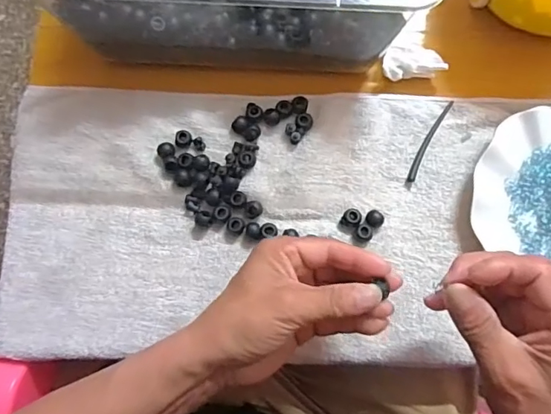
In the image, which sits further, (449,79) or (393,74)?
(449,79)

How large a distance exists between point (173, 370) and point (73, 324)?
0.443 feet

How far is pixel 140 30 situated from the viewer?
400 millimetres

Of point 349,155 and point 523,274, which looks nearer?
point 523,274

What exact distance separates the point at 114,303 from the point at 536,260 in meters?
0.318

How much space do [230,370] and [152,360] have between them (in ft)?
0.169

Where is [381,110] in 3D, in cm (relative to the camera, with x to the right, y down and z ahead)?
(9.6, -8.7, 45.3)

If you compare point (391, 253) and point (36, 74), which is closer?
point (391, 253)

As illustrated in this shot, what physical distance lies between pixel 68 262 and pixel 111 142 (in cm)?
11.1

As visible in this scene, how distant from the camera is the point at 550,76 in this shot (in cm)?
48.3

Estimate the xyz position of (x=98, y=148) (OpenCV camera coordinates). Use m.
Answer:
(-0.158, -0.052, 0.445)

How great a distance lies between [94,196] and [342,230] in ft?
0.717

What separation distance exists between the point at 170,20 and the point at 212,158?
0.116 meters

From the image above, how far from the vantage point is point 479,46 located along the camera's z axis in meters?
0.490

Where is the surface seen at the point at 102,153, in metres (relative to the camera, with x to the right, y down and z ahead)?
(-0.154, -0.047, 0.445)

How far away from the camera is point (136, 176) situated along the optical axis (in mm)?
440

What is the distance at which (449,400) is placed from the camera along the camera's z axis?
464mm

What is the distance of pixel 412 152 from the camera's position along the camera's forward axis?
1.461ft

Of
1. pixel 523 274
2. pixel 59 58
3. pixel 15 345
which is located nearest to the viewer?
pixel 523 274

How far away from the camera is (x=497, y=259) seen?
0.987 feet

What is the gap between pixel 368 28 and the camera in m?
0.380

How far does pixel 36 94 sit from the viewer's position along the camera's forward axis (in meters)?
0.439

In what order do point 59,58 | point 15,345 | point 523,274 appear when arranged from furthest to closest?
point 59,58, point 15,345, point 523,274
